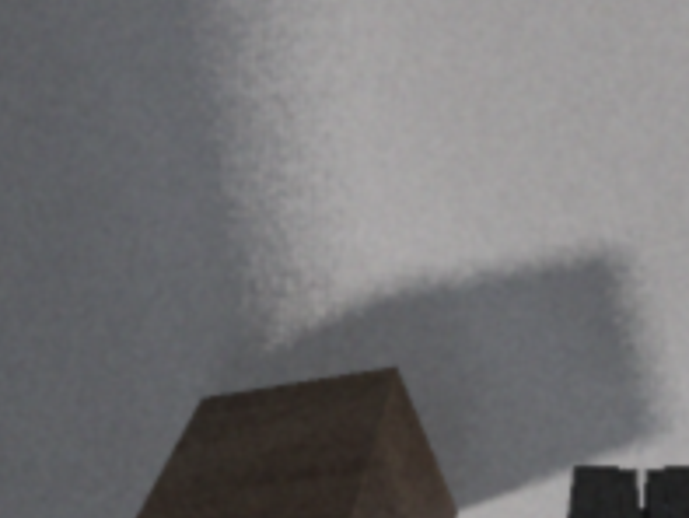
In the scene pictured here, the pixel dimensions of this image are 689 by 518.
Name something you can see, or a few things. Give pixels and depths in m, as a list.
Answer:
- bin (610, 131): 0.116 m

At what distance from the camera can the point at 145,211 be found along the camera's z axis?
14.0cm

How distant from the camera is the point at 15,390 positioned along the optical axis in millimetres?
164

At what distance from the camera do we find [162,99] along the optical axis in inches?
5.11

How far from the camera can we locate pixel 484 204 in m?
0.126
